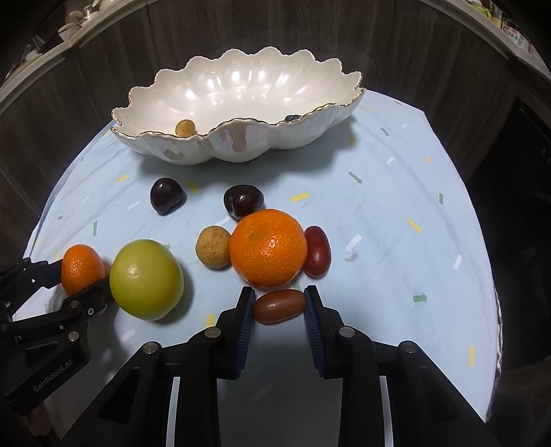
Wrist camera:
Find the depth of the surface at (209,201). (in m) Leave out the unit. 0.166
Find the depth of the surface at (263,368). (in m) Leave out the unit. 0.104
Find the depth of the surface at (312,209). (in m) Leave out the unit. 0.159
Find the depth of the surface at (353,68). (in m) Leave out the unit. 0.364
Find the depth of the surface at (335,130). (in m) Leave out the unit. 0.217
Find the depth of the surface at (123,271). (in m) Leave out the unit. 0.091
